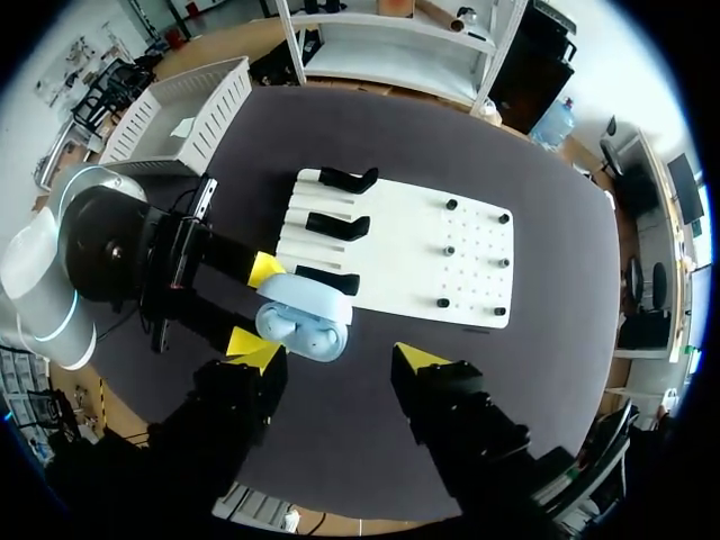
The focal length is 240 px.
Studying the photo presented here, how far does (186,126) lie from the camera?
348mm

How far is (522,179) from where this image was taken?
0.28m

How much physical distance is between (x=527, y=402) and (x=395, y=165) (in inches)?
15.37

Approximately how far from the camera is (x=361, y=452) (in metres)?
0.23

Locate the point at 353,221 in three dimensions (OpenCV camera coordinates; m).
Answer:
(0.009, -0.048, 0.275)

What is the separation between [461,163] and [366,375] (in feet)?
1.02

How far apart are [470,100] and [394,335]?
1473 millimetres

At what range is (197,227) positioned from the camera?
0.13 meters

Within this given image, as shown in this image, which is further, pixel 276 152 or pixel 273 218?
pixel 276 152

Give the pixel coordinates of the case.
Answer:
(300, 315)

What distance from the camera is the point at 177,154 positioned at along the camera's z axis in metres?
0.24

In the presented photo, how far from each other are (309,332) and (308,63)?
5.661 feet

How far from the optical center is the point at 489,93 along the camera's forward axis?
3.426 feet

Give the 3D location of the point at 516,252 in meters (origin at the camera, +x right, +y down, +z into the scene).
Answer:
(0.233, -0.013, 0.264)

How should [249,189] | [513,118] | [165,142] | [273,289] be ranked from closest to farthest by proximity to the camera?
[273,289] → [249,189] → [165,142] → [513,118]

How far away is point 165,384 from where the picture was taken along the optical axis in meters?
0.25

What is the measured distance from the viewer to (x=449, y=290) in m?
0.25

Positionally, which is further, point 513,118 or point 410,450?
point 513,118
